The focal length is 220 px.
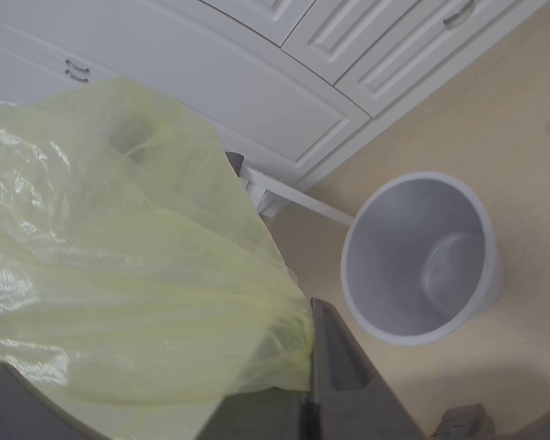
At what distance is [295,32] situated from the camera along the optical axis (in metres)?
0.432

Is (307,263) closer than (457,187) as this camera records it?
No

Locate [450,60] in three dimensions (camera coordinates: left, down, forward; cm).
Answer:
(-48.5, -43.9, 40.7)

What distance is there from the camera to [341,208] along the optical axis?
766mm

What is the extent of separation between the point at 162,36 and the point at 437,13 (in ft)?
2.407

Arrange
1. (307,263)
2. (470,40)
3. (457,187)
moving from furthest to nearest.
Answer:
(307,263) > (470,40) > (457,187)

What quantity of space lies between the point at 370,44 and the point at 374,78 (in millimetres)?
105

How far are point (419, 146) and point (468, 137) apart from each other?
14.6cm

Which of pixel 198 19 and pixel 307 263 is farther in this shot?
pixel 307 263

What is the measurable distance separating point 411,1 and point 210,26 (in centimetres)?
50.5

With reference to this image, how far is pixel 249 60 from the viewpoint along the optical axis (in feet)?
1.687

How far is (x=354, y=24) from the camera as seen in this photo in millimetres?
391

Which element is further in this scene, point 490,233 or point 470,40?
point 470,40

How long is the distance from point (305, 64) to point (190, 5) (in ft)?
1.117

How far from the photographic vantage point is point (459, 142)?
41.6cm

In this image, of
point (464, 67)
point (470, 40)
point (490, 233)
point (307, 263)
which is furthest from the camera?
point (307, 263)

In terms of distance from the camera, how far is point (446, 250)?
39.0cm

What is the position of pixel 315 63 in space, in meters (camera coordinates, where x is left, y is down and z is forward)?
(-0.100, -0.416, 0.500)

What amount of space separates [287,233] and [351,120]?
1.909 feet

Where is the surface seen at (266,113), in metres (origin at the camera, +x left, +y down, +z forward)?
(0.032, -0.340, 0.670)

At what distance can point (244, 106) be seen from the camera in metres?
0.652

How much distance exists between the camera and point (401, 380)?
1.281ft

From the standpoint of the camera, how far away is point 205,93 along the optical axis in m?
0.621
